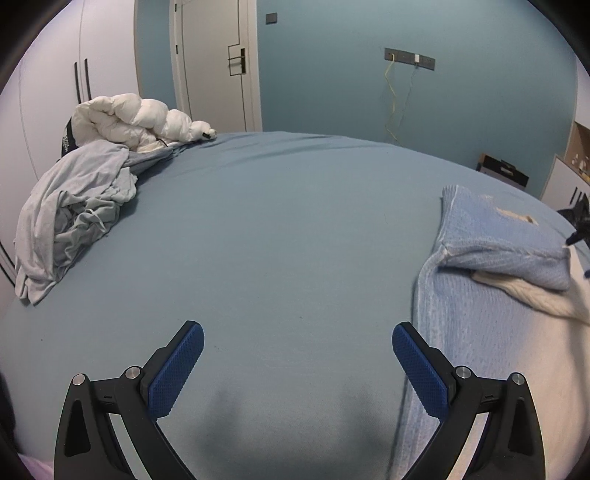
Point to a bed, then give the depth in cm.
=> (295, 229), 32.9 cm
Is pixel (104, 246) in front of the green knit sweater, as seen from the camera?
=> I can't tell, because I don't see any green knit sweater.
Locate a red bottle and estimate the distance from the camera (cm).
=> I can't find the red bottle in this picture.
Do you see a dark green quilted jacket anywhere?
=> no
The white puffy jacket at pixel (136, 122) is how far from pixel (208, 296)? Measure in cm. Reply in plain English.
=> Best guess: 60.5 cm.
